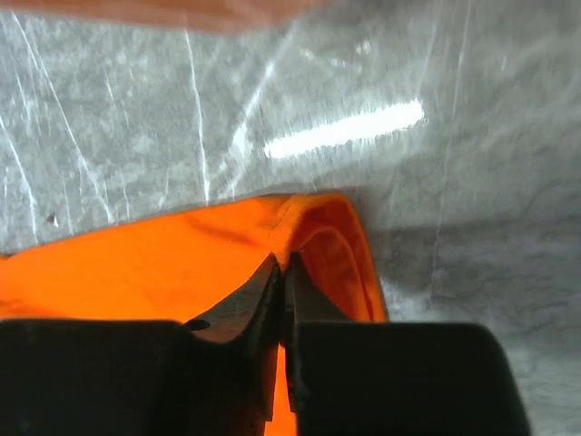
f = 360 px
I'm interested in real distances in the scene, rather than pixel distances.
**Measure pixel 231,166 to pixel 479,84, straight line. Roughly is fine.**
approximately 112 mm

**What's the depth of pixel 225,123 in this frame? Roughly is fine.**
approximately 170 mm

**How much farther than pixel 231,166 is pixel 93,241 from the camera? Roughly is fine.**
approximately 90 mm

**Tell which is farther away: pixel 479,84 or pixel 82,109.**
pixel 82,109

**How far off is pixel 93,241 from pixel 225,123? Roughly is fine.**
approximately 165 mm

